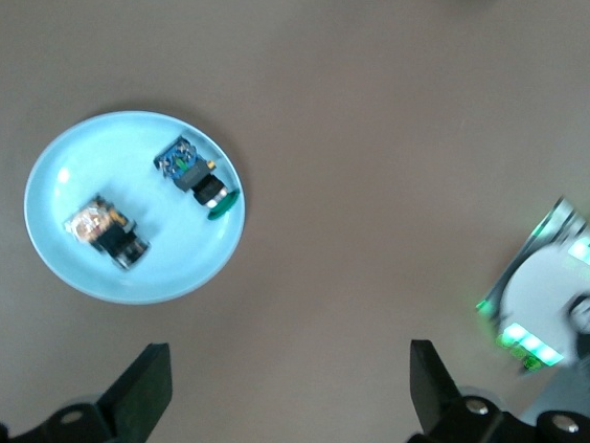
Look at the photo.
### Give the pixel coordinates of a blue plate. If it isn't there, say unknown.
[64, 160]

